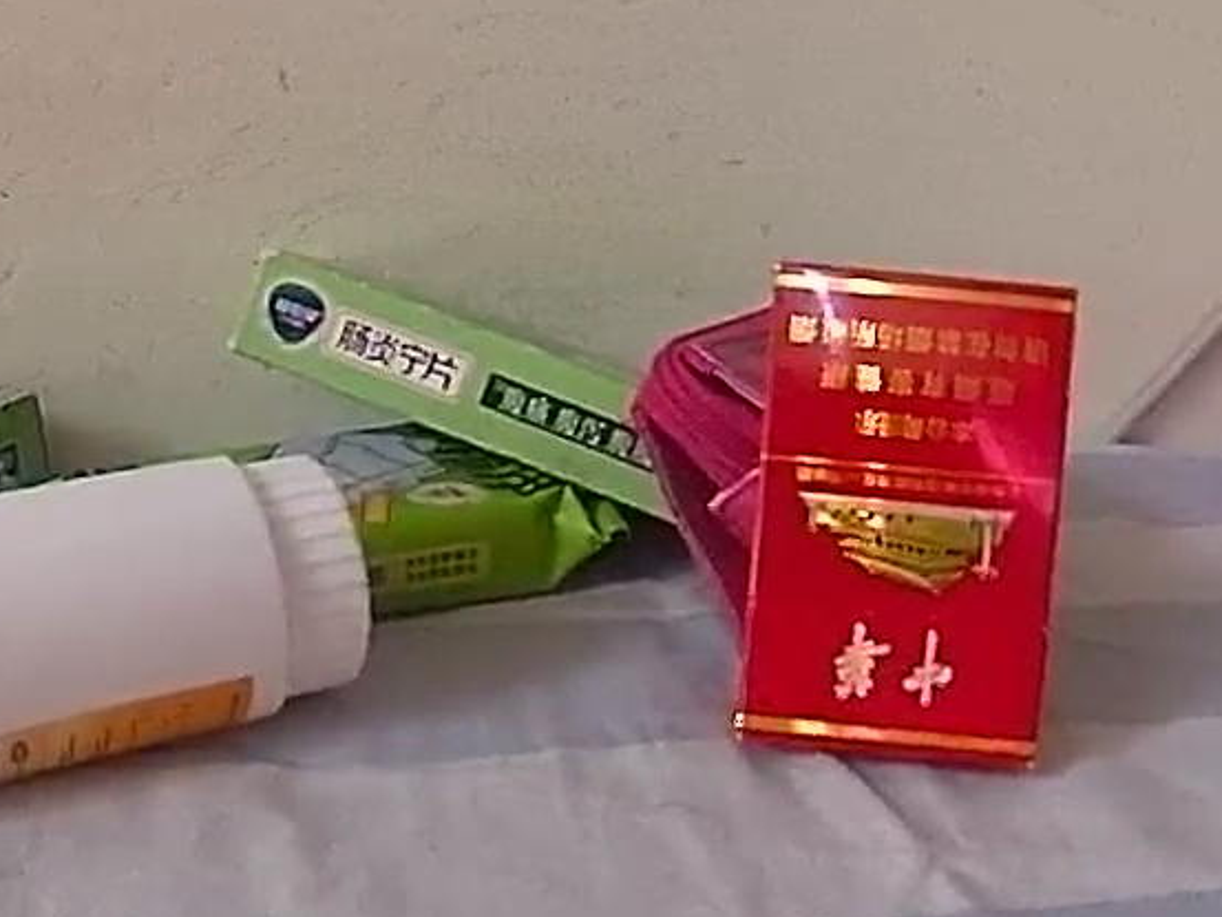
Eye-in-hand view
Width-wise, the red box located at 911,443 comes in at 5.4 centimetres.
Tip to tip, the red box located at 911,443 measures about 8.6 centimetres.
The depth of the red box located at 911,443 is 29.0 centimetres.
